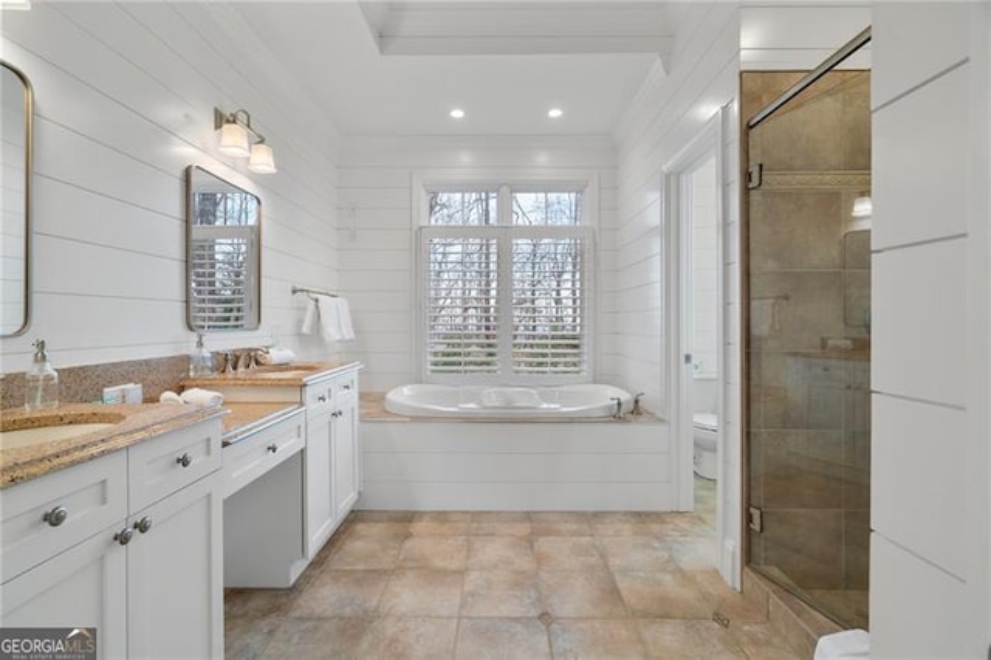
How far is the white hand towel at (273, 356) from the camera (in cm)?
271.4
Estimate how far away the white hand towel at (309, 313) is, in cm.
329.3
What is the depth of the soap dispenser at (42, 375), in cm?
133.7
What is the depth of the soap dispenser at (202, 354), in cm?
209.4
